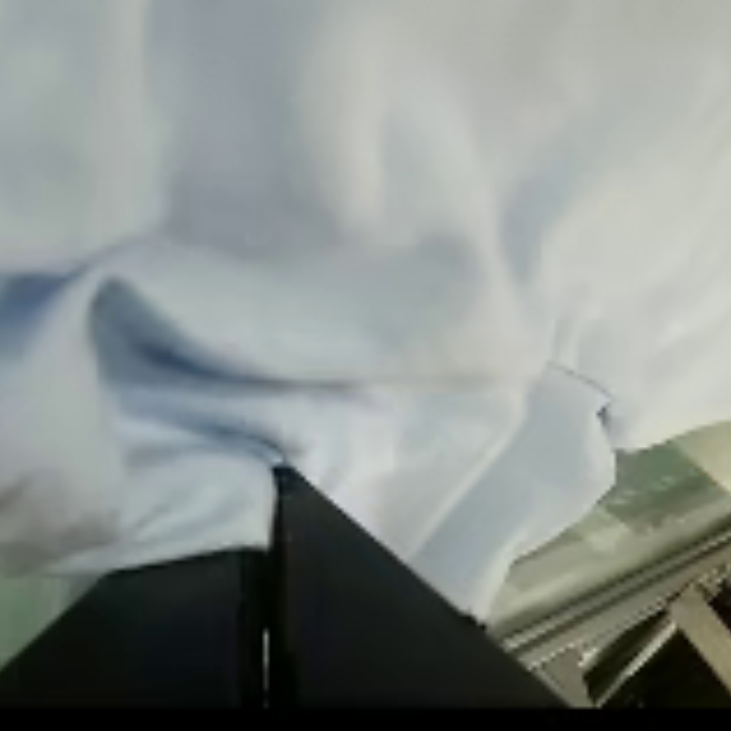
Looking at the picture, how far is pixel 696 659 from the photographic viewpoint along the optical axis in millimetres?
609

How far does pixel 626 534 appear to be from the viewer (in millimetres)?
471

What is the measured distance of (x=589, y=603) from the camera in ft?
1.555

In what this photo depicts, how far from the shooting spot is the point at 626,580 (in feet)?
1.669

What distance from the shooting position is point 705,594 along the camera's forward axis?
22.56 inches

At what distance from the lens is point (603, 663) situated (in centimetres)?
62.4

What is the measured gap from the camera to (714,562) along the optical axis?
22.77 inches
